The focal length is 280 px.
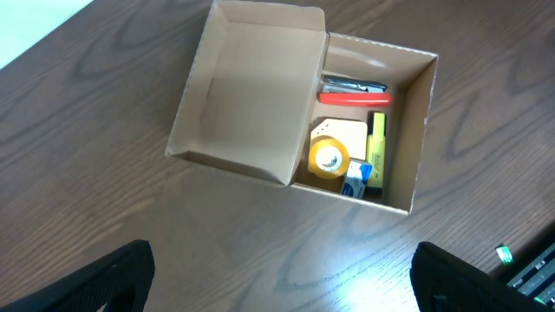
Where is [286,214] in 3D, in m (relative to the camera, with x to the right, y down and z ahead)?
(0.010, 0.085, 0.411)

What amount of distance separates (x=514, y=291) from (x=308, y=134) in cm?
36.3

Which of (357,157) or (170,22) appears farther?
(170,22)

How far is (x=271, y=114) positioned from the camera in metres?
0.33

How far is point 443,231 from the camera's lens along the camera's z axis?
0.39m

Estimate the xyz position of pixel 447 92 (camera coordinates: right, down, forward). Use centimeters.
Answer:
(25.2, -9.6, 42.0)

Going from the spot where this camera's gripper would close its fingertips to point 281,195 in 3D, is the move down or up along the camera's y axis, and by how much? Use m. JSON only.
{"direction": "down", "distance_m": 0.024}

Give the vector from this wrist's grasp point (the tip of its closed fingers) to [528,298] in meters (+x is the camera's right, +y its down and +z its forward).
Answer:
(0.054, -0.003, -0.036)

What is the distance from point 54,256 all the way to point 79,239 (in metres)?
0.05

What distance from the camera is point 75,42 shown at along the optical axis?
478 millimetres

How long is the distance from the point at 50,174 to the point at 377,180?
50.8cm

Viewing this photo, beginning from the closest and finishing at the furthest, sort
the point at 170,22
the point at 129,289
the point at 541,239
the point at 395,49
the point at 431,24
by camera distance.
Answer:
the point at 129,289 → the point at 395,49 → the point at 541,239 → the point at 431,24 → the point at 170,22

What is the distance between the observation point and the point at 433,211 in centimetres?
39.7

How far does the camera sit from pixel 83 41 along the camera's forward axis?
0.48 m

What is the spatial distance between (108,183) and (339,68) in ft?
1.30

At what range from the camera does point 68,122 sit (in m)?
0.46

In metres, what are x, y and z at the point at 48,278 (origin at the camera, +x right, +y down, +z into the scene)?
(-0.350, 0.186, 0.423)

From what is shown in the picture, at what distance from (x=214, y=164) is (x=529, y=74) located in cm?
47.4

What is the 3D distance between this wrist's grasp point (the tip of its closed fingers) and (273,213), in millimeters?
321

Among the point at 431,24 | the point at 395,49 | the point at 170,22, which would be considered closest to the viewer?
the point at 395,49

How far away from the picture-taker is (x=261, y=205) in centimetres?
41.6

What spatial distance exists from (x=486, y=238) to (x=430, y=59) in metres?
0.26

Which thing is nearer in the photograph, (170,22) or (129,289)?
(129,289)

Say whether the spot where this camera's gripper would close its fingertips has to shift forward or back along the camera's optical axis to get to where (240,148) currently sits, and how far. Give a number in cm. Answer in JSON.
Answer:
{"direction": "forward", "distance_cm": 22.9}

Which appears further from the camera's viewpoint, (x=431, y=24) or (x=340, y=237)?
(x=431, y=24)

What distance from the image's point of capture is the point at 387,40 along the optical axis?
43.8cm

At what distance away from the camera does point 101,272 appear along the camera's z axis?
70 millimetres
